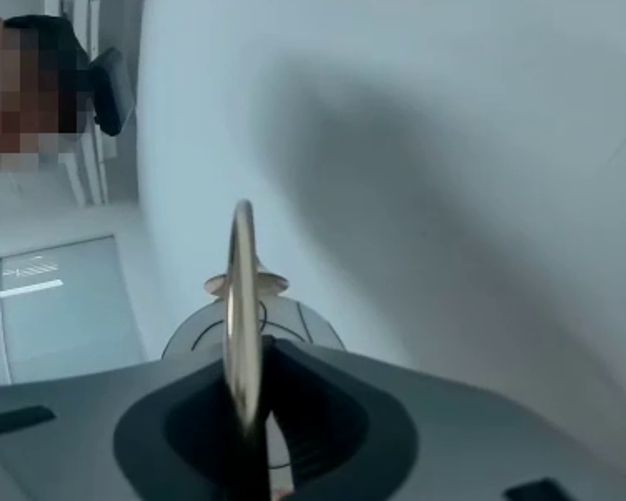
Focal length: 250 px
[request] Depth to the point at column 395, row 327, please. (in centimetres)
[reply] Approx. 26.6 centimetres
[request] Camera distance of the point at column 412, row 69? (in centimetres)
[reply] Approx. 16.6 centimetres
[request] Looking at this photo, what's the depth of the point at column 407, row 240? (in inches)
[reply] Approx. 8.9 inches
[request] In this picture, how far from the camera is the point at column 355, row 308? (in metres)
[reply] Approx. 0.300 metres
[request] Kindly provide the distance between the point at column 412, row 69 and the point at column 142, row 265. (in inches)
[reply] Approx. 76.9 inches
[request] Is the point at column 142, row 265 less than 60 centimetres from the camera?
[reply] No
